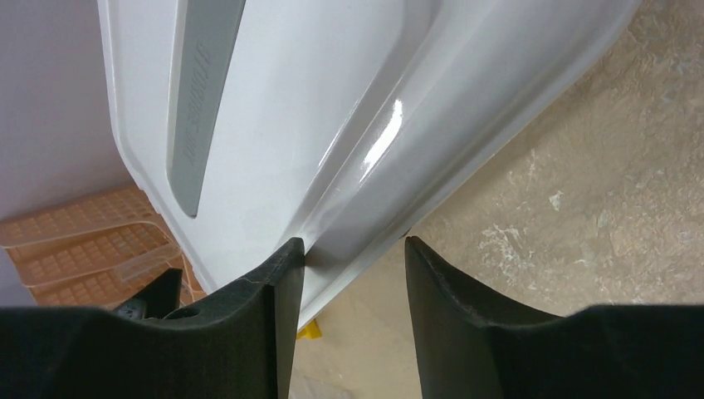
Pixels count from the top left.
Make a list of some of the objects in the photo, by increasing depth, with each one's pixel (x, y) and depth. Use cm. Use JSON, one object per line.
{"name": "orange plastic basket", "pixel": [122, 206], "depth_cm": 63.0}
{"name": "orange plastic basket", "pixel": [129, 249], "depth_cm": 65.9}

